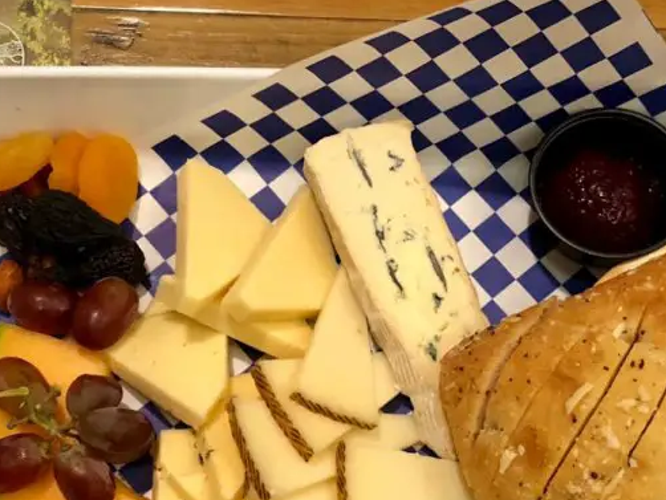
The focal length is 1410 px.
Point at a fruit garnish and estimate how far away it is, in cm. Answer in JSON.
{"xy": [60, 437], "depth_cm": 50.6}
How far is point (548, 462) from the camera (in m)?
0.474
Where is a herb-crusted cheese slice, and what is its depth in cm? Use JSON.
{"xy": [398, 259], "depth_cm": 52.4}
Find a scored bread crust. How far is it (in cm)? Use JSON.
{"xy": [657, 437], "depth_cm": 46.4}
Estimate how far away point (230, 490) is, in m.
0.507
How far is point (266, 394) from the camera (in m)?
0.518
